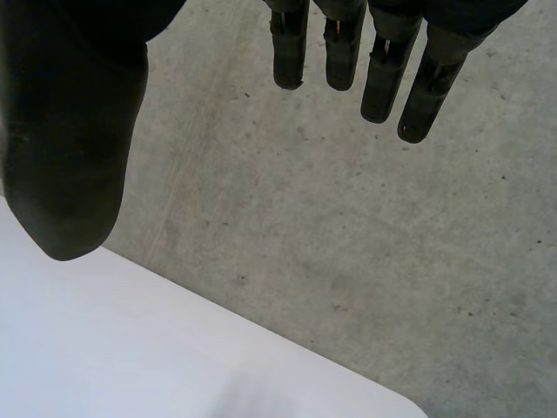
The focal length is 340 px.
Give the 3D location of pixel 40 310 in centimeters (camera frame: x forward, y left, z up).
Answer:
(52.0, 36.0, -16.0)

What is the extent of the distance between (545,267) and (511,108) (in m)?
0.296

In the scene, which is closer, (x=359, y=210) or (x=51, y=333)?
(x=51, y=333)

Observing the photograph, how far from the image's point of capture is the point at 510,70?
59.8cm

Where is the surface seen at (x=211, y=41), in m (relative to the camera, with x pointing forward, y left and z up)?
(0.681, 0.127, 0.329)

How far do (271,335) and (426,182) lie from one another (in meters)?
0.430

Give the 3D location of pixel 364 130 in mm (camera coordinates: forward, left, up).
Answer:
(649, -168, 144)

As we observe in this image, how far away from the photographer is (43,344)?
0.464 metres

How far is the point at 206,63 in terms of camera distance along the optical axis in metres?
0.687

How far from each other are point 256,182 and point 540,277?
0.557 metres

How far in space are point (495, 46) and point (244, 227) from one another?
56.8 cm

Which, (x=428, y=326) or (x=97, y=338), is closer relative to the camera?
(x=97, y=338)

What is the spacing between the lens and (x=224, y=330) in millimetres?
657

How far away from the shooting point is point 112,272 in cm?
68.9

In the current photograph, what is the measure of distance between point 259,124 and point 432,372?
0.597m

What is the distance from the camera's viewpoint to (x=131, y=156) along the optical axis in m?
0.736

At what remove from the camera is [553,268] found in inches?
24.27

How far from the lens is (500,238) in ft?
2.055

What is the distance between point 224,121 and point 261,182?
14.5 cm

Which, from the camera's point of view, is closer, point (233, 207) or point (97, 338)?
point (97, 338)

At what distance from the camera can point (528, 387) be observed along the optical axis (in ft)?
2.109
